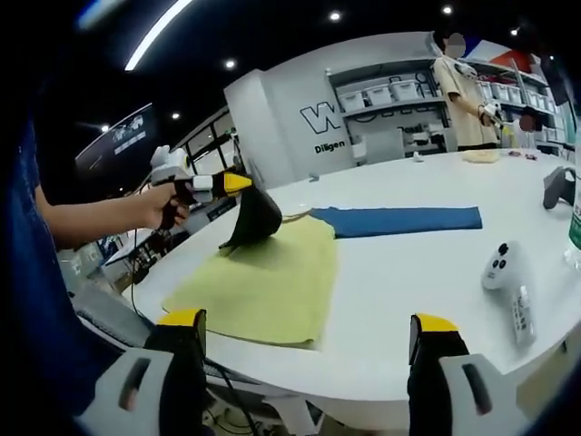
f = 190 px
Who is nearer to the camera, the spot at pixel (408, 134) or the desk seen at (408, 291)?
The desk seen at (408, 291)
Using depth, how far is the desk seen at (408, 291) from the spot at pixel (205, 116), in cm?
~457.1 centimetres
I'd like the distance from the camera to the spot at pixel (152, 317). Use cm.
~29.6 centimetres
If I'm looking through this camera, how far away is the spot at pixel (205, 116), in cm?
~329.4 centimetres
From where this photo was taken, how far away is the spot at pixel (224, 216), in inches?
~41.4 inches
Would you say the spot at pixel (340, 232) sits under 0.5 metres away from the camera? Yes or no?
Yes
